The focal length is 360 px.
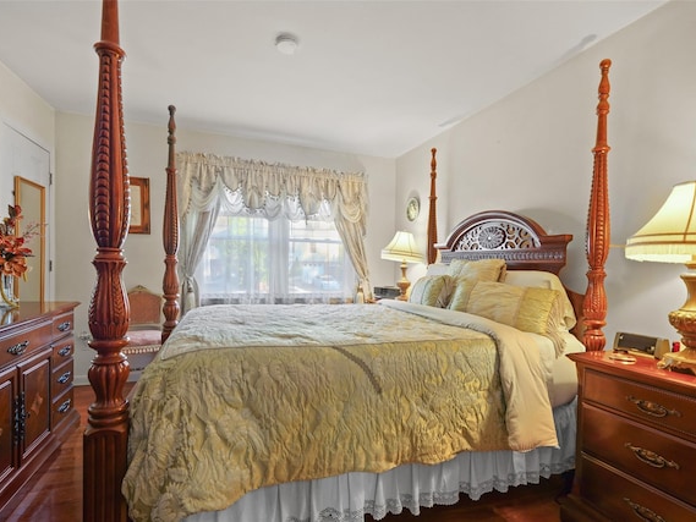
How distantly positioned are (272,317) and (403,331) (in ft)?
3.01

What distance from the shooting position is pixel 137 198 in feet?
12.5

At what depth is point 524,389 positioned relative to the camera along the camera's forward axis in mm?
1674

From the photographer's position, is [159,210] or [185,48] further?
[159,210]

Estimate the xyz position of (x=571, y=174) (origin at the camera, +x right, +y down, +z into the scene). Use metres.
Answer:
(1.52, -0.59, 2.38)

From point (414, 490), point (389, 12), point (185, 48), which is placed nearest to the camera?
point (414, 490)

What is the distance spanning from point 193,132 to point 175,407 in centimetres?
346

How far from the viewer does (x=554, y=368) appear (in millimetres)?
1849

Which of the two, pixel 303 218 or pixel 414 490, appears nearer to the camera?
pixel 414 490

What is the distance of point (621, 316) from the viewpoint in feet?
6.59

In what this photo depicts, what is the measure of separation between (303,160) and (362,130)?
92 centimetres

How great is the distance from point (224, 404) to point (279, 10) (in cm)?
207

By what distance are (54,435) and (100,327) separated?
1.84 m

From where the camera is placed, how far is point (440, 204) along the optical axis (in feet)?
12.7

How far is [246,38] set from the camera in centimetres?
232

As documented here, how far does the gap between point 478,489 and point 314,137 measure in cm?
363

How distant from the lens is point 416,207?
4.33 m

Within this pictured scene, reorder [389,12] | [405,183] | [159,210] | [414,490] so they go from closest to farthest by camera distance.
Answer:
[414,490] → [389,12] → [159,210] → [405,183]

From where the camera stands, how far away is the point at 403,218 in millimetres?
4660

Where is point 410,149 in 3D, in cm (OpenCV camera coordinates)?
(79, -140, 451)

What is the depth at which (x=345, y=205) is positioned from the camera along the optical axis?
179 inches

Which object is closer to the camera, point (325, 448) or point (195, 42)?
point (325, 448)

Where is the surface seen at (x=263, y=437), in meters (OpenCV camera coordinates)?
(-0.32, 0.68, 1.40)
